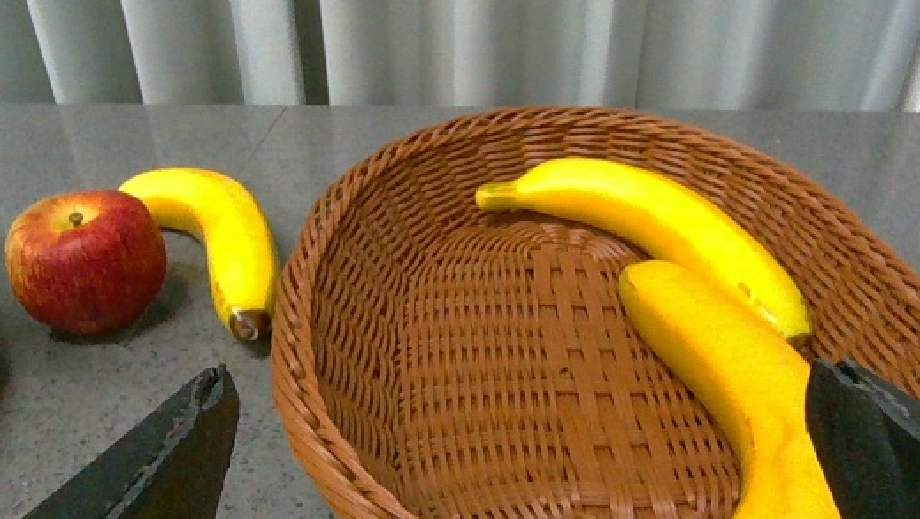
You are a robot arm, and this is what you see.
Hit the apple from its left side, as seen in the image: would it move toward the picture's middle? -> yes
Turning the photo 90 degrees so its left edge becomes the bottom, would the apple be below or above the gripper? -> below
